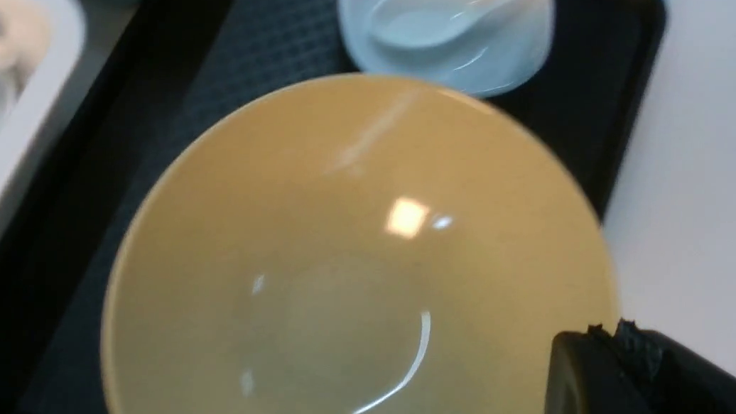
Please report the distance between the lens and the white spoon located at (420,20). In cm, please.
Answer: 41.5 centimeters
Please report the distance between the lens and the mustard-tan bowl located at (335,275). In cm, please.
Answer: 36.5 centimeters
Please report the distance between the lens and the spot at pixel (637,373). In cm, please.
Answer: 9.6 centimeters
Please report the distance between the lens and the small white dish located at (513,47). In cm, please.
Answer: 41.0 centimeters
Please report the distance between the lens and the spot at pixel (186,199). In cm, please.
Answer: 30.6 centimeters
Please report the distance between the lens and the black tray located at (250,33). In cm, please.
Answer: 41.3 centimeters
Hey, which is nearer the camera, the spot at pixel (688,297) or the spot at pixel (592,285)?
Answer: the spot at pixel (592,285)
In this picture, how far from the camera is the spot at pixel (491,246) (cm)?
Answer: 33.9 centimeters
